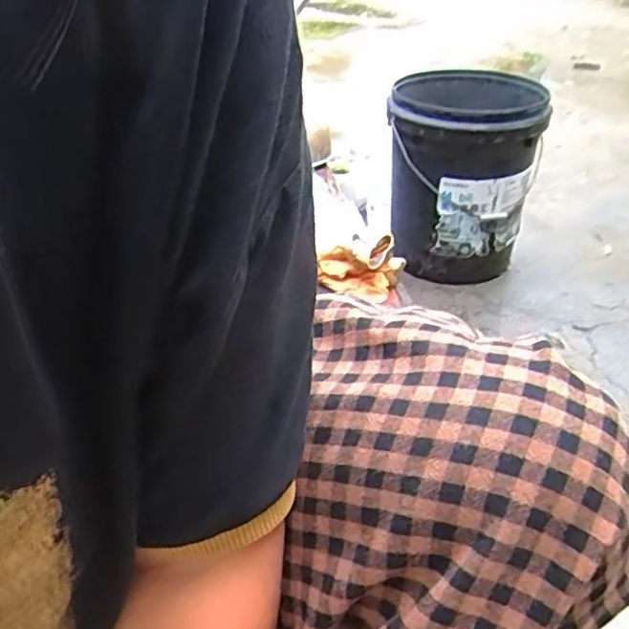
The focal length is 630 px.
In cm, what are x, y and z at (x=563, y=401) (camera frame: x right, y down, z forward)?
(9.9, 3.5, 25.0)

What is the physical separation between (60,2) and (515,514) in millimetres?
219

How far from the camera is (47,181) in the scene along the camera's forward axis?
0.17 meters

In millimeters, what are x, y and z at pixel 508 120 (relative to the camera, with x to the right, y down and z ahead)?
(359, -359, 1164)

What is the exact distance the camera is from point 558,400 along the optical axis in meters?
0.25

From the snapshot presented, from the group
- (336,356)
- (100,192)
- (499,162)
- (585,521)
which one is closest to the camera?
(100,192)

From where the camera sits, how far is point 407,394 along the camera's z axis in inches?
10.78

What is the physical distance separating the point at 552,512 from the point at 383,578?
0.07 m

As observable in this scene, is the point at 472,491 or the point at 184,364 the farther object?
the point at 472,491

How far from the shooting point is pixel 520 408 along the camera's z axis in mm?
246

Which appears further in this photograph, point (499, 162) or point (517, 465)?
point (499, 162)

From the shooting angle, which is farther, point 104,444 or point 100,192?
point 104,444

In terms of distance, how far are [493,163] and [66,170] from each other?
44.62 inches

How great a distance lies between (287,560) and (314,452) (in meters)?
0.06

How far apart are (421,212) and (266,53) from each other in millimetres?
1154

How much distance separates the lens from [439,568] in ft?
0.83

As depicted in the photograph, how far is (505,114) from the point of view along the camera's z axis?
116.1 cm

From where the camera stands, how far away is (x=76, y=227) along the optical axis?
0.568 feet

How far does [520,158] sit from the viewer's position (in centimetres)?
125.3

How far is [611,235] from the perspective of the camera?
1.53 meters

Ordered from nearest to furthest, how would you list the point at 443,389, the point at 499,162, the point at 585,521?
the point at 585,521
the point at 443,389
the point at 499,162

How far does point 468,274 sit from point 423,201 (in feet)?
0.61

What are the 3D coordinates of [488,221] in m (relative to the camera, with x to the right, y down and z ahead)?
(0.362, -0.193, 1.300)
